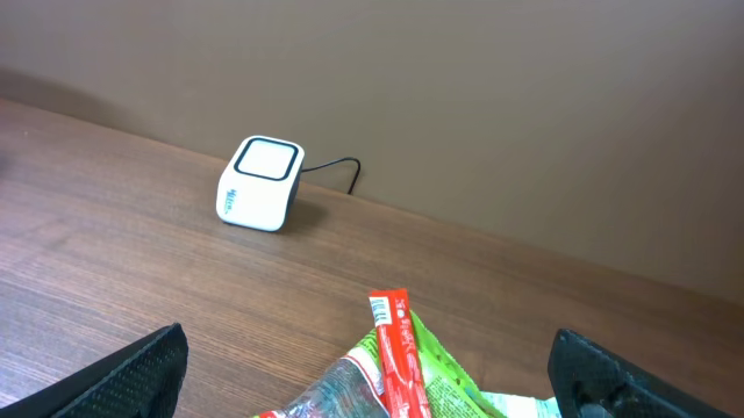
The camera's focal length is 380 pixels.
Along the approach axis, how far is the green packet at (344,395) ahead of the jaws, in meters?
Roughly 0.114 meters ahead of the tips.

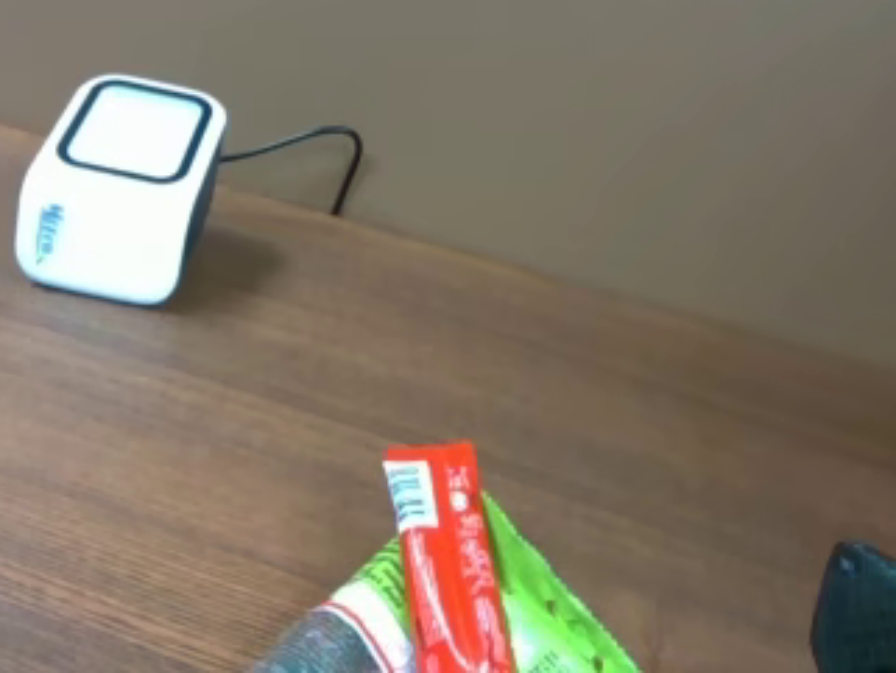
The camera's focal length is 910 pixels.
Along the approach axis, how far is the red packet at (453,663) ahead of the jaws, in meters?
Roughly 0.121 meters ahead of the tips.

